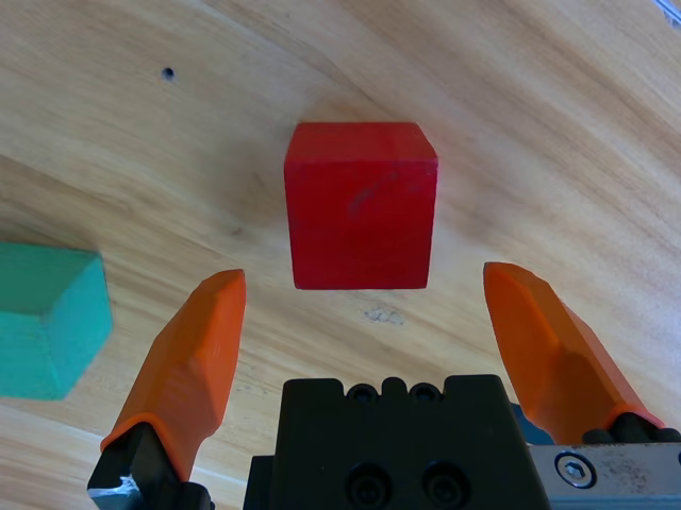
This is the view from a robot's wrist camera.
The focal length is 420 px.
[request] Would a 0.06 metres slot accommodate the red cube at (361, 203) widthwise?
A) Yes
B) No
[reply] A
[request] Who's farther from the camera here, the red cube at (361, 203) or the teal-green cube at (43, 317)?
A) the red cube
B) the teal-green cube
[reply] B
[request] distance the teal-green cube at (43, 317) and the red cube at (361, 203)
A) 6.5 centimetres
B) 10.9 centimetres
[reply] B
